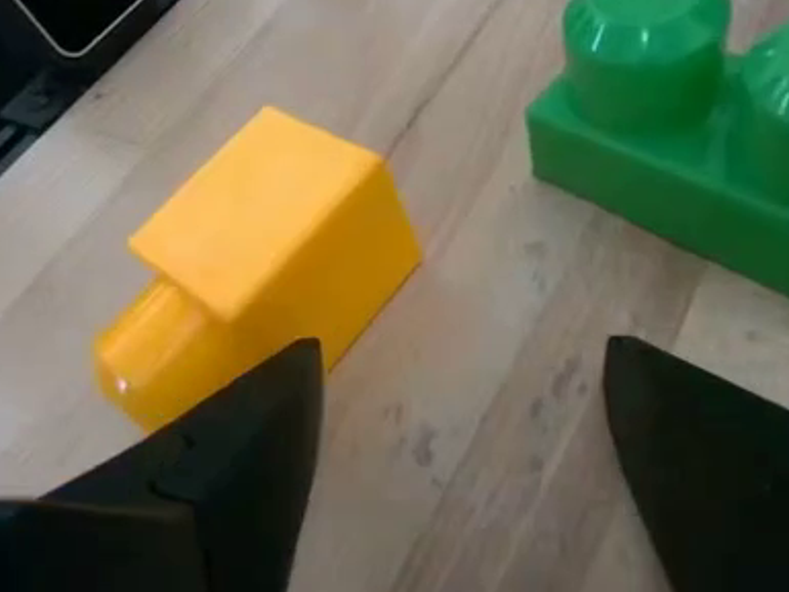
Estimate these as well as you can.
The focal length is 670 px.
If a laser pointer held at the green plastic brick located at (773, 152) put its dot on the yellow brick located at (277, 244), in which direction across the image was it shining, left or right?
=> left
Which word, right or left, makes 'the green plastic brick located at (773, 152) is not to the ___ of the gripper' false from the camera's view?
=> right
